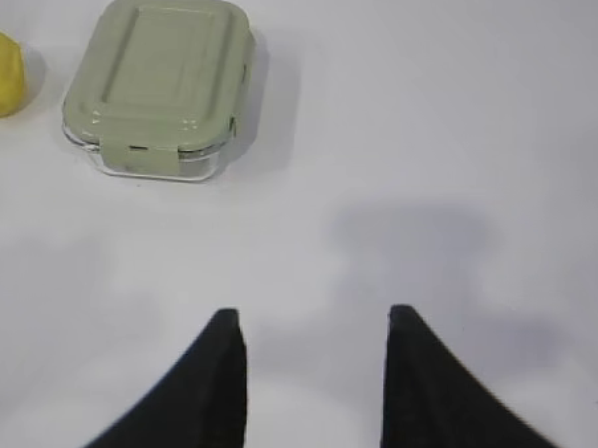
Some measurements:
Operator: What distance is the lunch box from the camera at? (Unit: mm) Tell me briefly.
Robot: The camera is 414mm from the lunch box.
Operator: Can you tell how far point 11,366 is from the camera? (Unit: mm) Tell me briefly.
Robot: About 363mm.
Operator: the depth at point 480,186? (Unit: mm) Tell me briefly.
Robot: Approximately 444mm.
